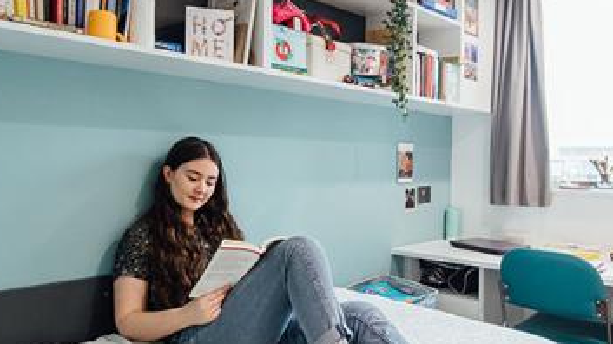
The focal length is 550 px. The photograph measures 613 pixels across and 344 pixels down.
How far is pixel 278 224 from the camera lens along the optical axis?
7.48ft

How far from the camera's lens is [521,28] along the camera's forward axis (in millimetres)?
2923

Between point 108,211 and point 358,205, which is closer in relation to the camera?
point 108,211

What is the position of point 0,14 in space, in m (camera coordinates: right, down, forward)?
(-0.74, -0.39, 1.40)

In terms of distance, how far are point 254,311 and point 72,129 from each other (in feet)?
2.55

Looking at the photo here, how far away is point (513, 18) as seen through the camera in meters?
2.96

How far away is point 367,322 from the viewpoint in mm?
1477

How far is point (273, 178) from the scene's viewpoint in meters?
2.26

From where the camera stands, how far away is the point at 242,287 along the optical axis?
5.05 feet

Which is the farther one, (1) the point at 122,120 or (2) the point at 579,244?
(2) the point at 579,244

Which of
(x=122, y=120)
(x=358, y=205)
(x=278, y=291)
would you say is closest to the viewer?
(x=278, y=291)

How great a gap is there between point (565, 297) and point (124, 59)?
1.85 m

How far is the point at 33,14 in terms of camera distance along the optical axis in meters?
1.48

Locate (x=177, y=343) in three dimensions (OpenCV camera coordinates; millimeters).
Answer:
(-351, 475, 1560)

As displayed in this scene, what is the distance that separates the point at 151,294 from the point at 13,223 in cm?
43

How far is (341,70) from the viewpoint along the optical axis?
2169 millimetres

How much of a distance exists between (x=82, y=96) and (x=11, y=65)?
205 mm

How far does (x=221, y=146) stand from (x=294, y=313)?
2.64 ft

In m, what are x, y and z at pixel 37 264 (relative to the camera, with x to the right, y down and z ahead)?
(-0.77, 0.27, 1.64)

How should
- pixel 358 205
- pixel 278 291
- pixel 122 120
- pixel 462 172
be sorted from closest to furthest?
pixel 278 291 < pixel 122 120 < pixel 358 205 < pixel 462 172

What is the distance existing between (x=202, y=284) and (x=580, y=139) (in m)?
2.34

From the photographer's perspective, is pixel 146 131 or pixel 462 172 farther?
pixel 462 172

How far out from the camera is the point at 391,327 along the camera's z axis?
1460 mm
